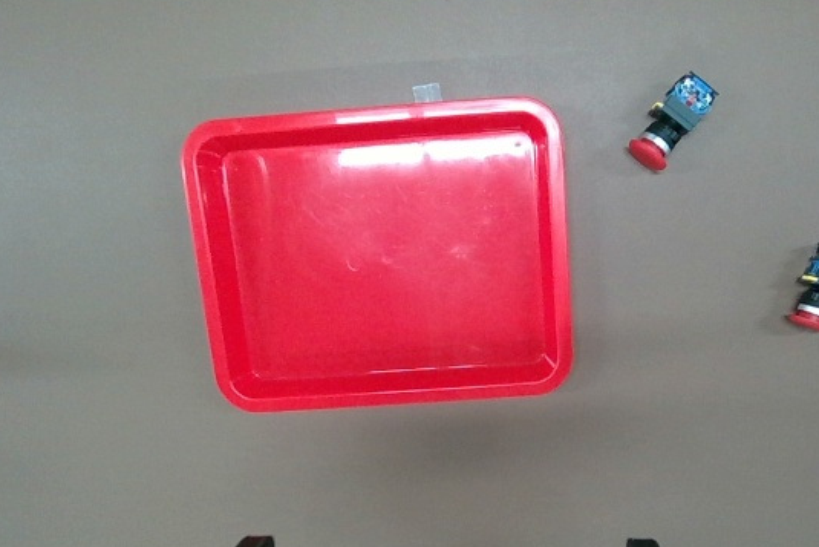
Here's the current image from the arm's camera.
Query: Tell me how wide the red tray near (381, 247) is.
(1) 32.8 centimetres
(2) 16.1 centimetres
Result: (1)
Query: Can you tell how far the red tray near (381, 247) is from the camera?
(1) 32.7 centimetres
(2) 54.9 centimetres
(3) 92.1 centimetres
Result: (2)
